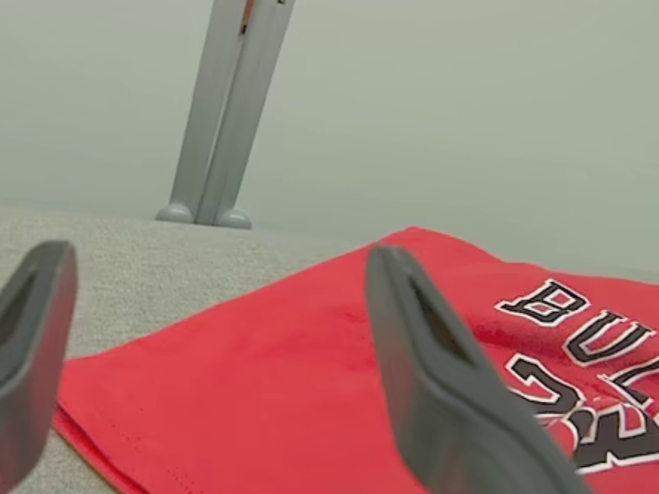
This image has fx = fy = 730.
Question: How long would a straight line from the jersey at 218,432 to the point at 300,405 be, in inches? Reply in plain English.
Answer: Around 1.7 inches, point to point.

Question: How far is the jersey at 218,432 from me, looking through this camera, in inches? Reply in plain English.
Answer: About 11.1 inches from the camera.

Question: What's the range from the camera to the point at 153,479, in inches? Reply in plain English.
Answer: Estimated at 9.8 inches.

